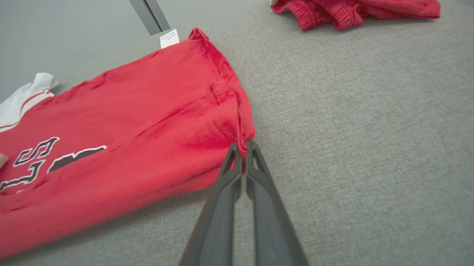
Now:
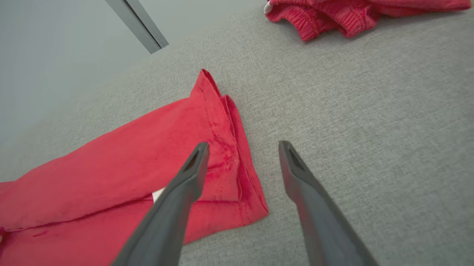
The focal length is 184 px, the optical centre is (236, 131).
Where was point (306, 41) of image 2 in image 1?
[304, 30]
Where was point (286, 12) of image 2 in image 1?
[289, 3]
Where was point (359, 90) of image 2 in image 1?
[344, 69]
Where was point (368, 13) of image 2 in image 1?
[357, 10]
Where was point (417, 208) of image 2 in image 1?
[382, 154]
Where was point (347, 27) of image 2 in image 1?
[339, 19]
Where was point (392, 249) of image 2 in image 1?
[360, 182]
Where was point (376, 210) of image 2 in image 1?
[349, 154]
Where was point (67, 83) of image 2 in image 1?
[63, 56]
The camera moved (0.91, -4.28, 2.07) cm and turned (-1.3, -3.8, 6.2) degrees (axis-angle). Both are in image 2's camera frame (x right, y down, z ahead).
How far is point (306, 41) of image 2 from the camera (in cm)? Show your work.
Match in image 1: (304, 30)
Lens distortion: small
Corrected for the turn = (304, 30) rotated by (1.3, 3.8, -6.2) degrees = (307, 14)
Disparity in y = 14 - 41 = -27 px
Pixels from centre = 14 - 131 = -117 px
Depth = (focal length * move down - pixels from centre * move ahead) / disparity = (184 * (-4.28) - (-117) * 2.07) / (-27) = (-787.52 - (-242.19)) / (-27) = -545.33 / (-27) = 20.2 cm
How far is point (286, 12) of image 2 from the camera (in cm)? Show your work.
Match in image 1: (289, 3)
Lens distortion: small
Corrected for the turn = (289, 3) rotated by (1.3, 3.8, -6.2) degrees = (288, -12)
Disparity in y = -12 - 12 = -24 px
Pixels from centre = -12 - 131 = -143 px
Depth = (focal length * move down - pixels from centre * move ahead) / disparity = (184 * (-4.28) - (-143) * 2.07) / (-24) = (-787.52 - (-296.01)) / (-24) = -491.51 / (-24) = 20.5 cm
